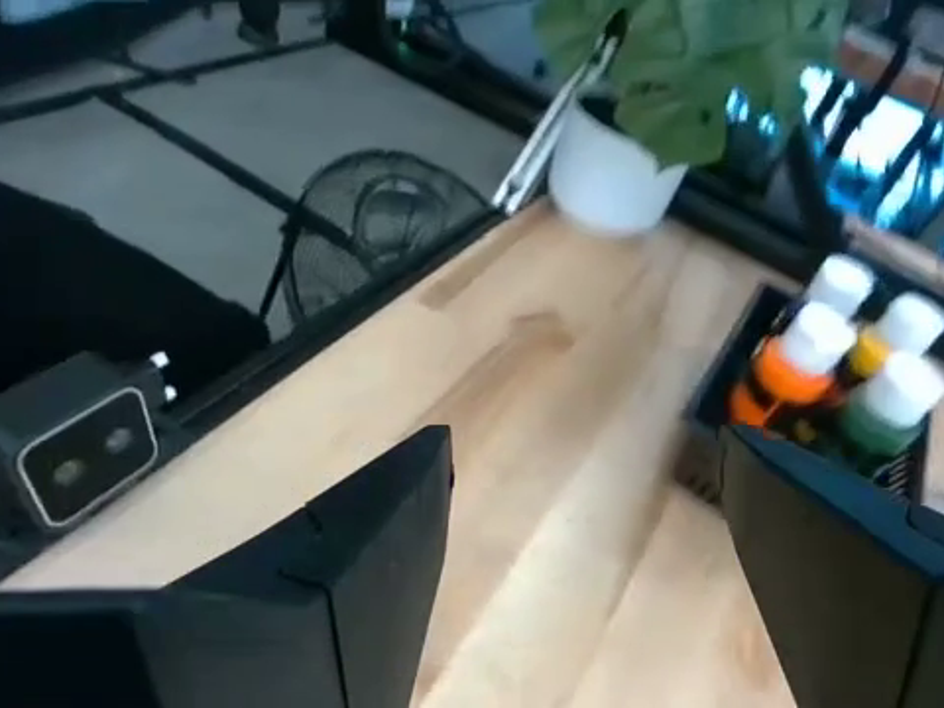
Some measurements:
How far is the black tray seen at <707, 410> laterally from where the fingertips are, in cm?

6.7 cm to the right

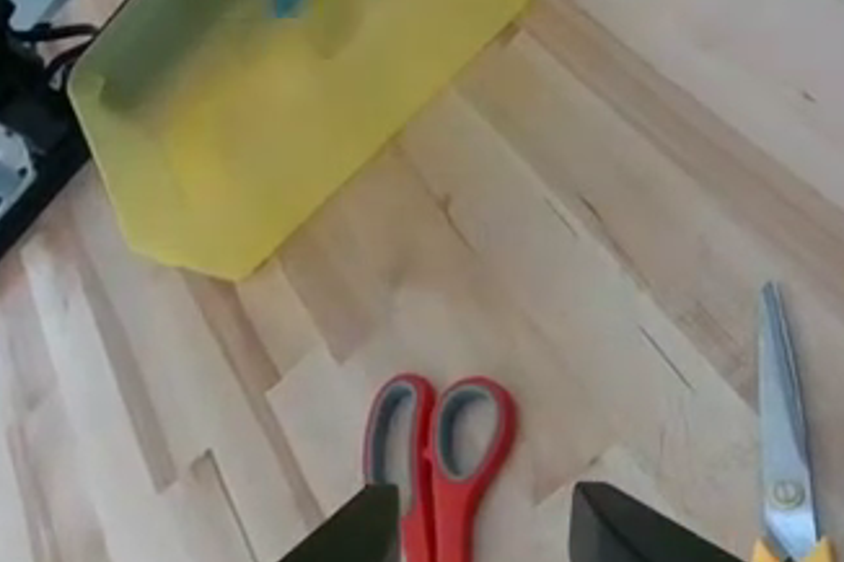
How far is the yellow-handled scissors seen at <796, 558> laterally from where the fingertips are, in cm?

11.7 cm to the right

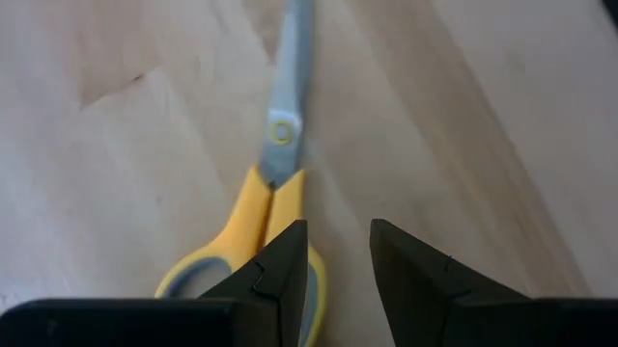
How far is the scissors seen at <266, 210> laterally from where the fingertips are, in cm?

3.0 cm to the left

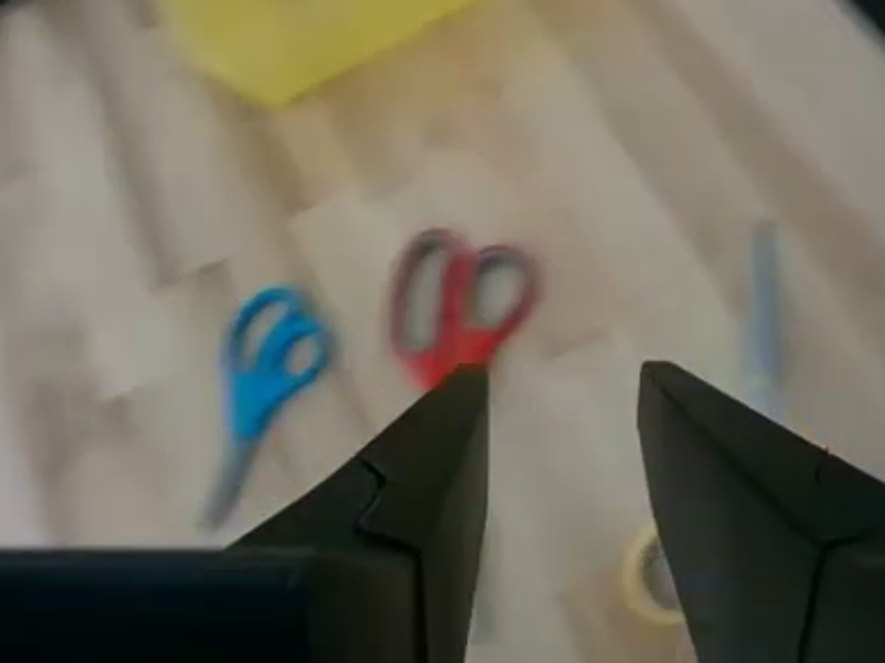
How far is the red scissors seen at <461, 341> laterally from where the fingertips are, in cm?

3.0 cm to the left

